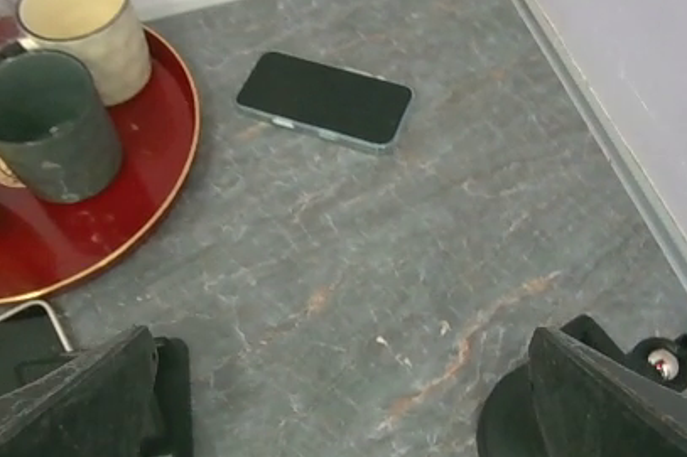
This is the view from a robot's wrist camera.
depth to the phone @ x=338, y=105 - 57.4 cm.
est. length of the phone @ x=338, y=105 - 14.4 cm.
